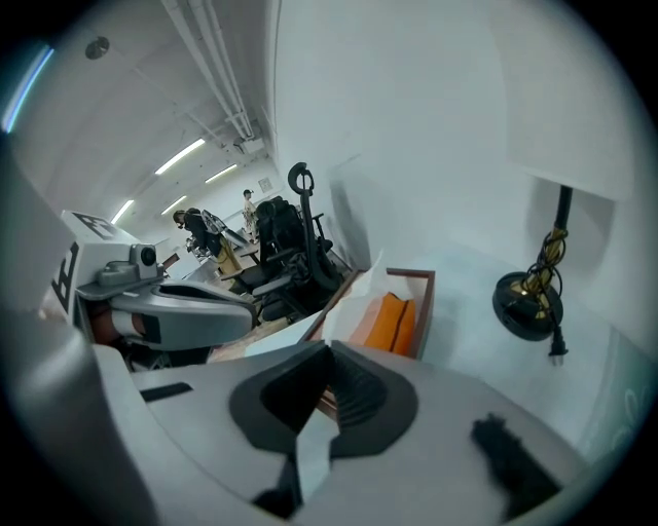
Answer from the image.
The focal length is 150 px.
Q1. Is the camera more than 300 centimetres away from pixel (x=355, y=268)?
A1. No

